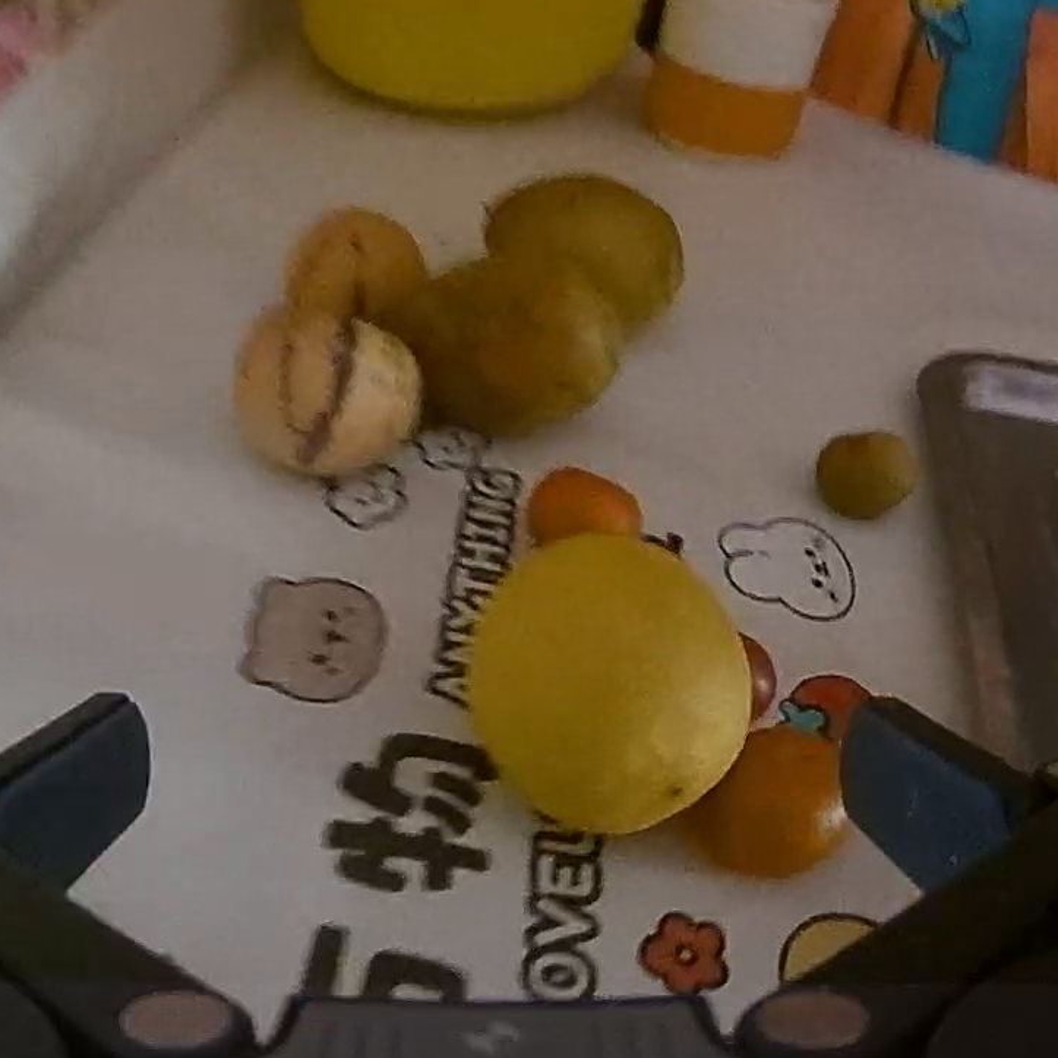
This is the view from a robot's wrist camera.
the large round pale-yellow fruit near x=612, y=684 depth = 19.4 cm
the striped pale fruit near x=327, y=394 - width = 4.8 cm
the large round pale-yellow fruit near x=612, y=684 span across = 5.3 cm
